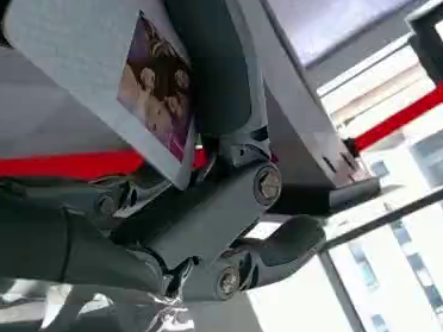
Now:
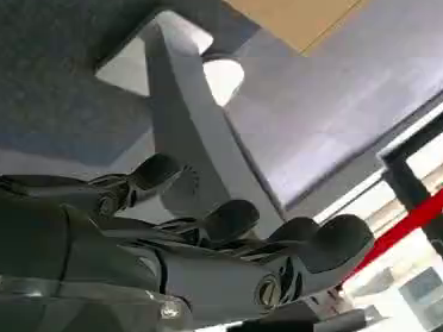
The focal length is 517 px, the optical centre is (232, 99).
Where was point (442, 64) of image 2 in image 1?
out of view
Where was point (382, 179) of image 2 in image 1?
[408, 43]
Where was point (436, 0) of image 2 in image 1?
out of view
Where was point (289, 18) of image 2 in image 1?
out of view
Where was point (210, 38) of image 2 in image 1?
out of view
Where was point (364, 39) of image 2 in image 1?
out of view
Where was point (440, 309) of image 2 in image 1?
out of view
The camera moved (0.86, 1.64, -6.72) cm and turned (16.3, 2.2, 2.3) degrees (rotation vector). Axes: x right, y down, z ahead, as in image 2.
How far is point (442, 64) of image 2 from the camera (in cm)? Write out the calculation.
In image 1: out of view, so can't triangulate
Depth: about 289.1 cm
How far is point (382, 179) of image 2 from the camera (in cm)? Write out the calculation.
In image 1: (408, 43)
Lens distortion: small
Corrected for the turn = (408, 43) rotated by (-16.3, -2.2, -2.3) degrees = (388, 184)
Disparity in x = 388 - 382 = 6 px, too small to triangulate
Depth: about 352.3 cm
